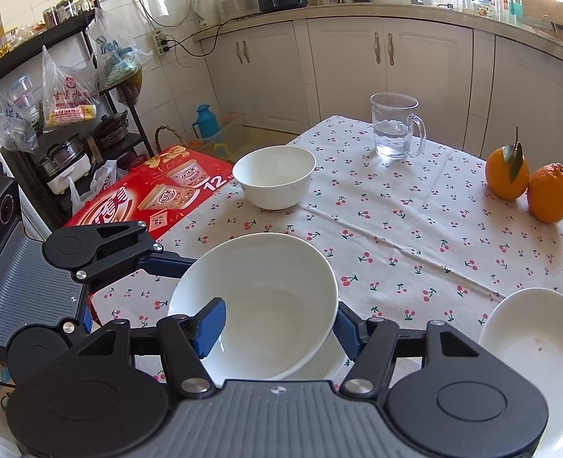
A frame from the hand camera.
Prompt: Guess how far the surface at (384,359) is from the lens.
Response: 0.066 meters

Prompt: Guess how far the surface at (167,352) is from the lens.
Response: 0.068 meters

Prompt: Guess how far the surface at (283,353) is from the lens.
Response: 0.146 meters

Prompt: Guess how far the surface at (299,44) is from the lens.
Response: 1.142 meters

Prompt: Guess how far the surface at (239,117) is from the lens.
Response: 1.737 meters

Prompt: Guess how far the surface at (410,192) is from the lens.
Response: 0.367 meters

